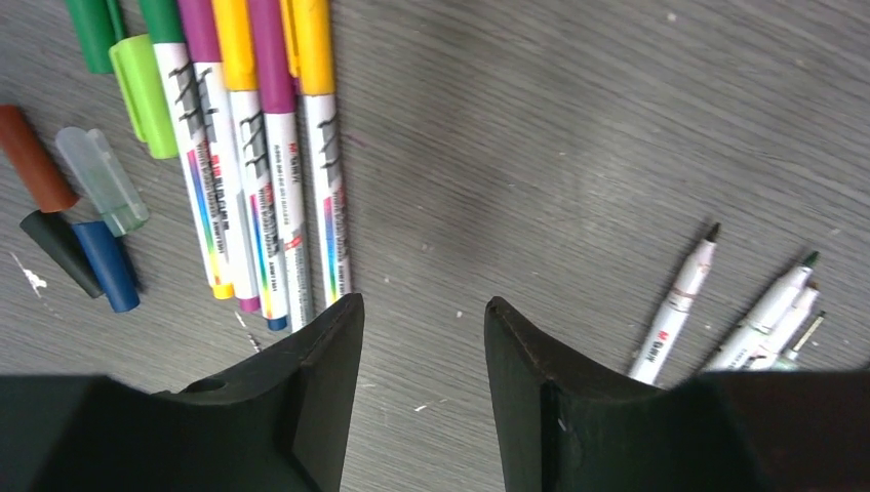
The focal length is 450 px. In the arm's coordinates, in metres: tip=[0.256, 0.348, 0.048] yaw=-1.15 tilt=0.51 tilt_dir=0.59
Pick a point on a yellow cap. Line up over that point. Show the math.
Yellow cap: at (312, 40)
Going straight down, the gripper lands at: (430, 263)
Error right in the image: about -0.037 m
Error up in the image: about 0.082 m
Image right, in the arm's axes = (cos(yaw), sin(yaw)) = (cos(-1.15), sin(-1.15)) = (0.408, -0.913)
Image up, in the arm's axes = (-sin(yaw), cos(yaw)) = (0.913, 0.408)
Move = error right * image right + error up * image up = -0.037 * (0.408, -0.913) + 0.082 * (0.913, 0.408) = (0.060, 0.067) m
New position = tip + move = (0.256, 0.348) + (0.060, 0.067) = (0.316, 0.415) m
Length of the move = sqrt(0.060^2 + 0.067^2) = 0.090 m
Lined up before moving (within 0.02 m)? 0.090 >= 0.02, so no
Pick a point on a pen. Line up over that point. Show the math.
Pen: at (180, 60)
Going straight down, the gripper lands at: (430, 263)
Error right in the image: about -0.084 m
Error up in the image: about 0.076 m
Image right, in the arm's axes = (cos(yaw), sin(yaw)) = (cos(-1.15), sin(-1.15)) = (0.408, -0.913)
Image up, in the arm's axes = (-sin(yaw), cos(yaw)) = (0.913, 0.408)
Move = error right * image right + error up * image up = -0.084 * (0.408, -0.913) + 0.076 * (0.913, 0.408) = (0.035, 0.108) m
New position = tip + move = (0.256, 0.348) + (0.035, 0.108) = (0.291, 0.456) m
Length of the move = sqrt(0.035^2 + 0.108^2) = 0.114 m
Lined up before moving (within 0.02 m)? 0.114 >= 0.02, so no
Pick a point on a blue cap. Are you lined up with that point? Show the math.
Blue cap: at (94, 236)
Going straight down, the gripper lands at: (430, 263)
Error right in the image: about -0.135 m
Error up in the image: about 0.012 m
Image right, in the arm's axes = (cos(yaw), sin(yaw)) = (cos(-1.15), sin(-1.15)) = (0.408, -0.913)
Image up, in the arm's axes = (-sin(yaw), cos(yaw)) = (0.913, 0.408)
Move = error right * image right + error up * image up = -0.135 * (0.408, -0.913) + 0.012 * (0.913, 0.408) = (-0.044, 0.128) m
New position = tip + move = (0.256, 0.348) + (-0.044, 0.128) = (0.212, 0.476) m
Length of the move = sqrt((-0.044)^2 + 0.128^2) = 0.135 m
Lined up (within 0.02 m)? 0.135 >= 0.02, so no
